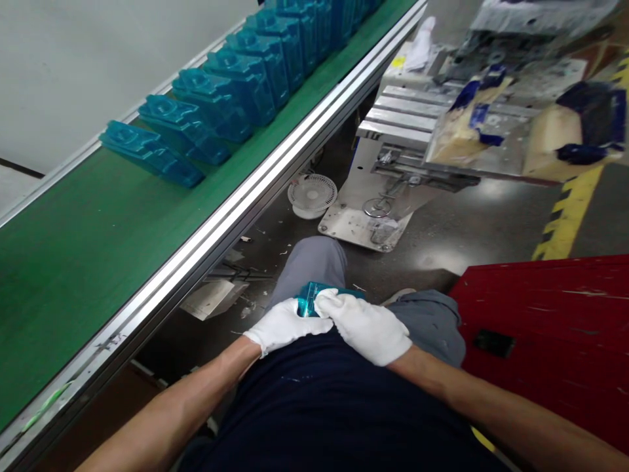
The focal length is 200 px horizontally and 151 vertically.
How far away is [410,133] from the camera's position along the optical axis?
309 millimetres

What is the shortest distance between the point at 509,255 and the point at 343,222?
95.5 cm

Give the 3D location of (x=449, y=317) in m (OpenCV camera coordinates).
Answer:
(0.325, 0.263, 0.529)

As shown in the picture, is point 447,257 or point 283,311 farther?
point 447,257

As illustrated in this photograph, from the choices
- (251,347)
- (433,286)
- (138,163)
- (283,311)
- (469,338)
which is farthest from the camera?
(433,286)

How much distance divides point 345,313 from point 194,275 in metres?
0.268

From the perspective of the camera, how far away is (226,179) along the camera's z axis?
0.373 m

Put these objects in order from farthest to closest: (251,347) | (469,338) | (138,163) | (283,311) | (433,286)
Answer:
1. (433,286)
2. (469,338)
3. (138,163)
4. (283,311)
5. (251,347)

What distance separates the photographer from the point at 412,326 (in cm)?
45.1

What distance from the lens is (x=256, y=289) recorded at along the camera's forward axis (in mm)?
1136

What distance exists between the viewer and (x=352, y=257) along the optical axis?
113.8 centimetres

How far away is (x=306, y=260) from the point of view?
47.5 centimetres

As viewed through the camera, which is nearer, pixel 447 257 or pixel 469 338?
pixel 469 338

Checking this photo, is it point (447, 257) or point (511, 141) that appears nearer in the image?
point (511, 141)

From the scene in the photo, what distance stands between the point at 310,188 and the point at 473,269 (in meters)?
0.926

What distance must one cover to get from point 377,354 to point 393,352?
0.071 ft

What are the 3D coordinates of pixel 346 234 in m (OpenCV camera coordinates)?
(0.155, -0.008, 1.058)

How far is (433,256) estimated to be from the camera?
1.180m

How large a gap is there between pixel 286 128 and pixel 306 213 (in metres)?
0.771

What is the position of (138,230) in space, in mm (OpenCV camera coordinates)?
(-319, -13, 339)

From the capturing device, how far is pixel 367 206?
0.756m

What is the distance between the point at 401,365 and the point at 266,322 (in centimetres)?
19.6

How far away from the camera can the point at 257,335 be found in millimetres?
292
